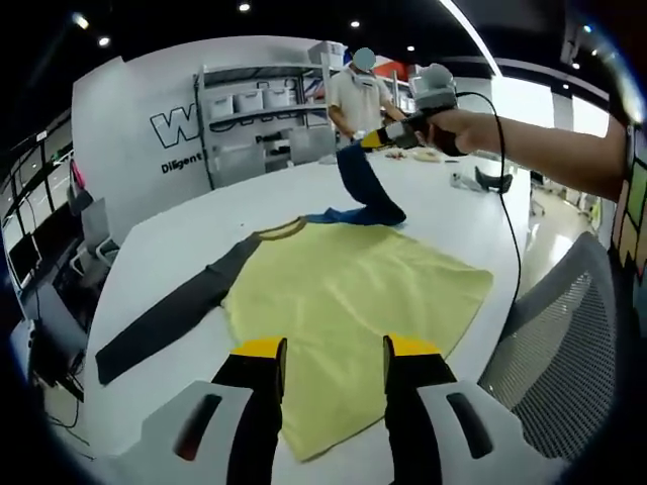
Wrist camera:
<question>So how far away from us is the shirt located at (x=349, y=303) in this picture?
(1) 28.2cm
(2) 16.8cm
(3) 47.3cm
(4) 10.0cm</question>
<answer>(1)</answer>
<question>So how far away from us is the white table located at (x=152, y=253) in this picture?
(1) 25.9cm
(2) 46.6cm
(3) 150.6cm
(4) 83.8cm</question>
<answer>(2)</answer>
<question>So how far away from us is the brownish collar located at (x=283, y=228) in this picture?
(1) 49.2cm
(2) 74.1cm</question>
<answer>(1)</answer>
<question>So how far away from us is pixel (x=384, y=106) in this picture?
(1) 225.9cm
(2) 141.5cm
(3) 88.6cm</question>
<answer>(2)</answer>
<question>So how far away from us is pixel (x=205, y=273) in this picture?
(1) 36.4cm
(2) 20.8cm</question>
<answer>(1)</answer>
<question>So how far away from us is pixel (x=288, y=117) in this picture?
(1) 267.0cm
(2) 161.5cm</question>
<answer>(1)</answer>
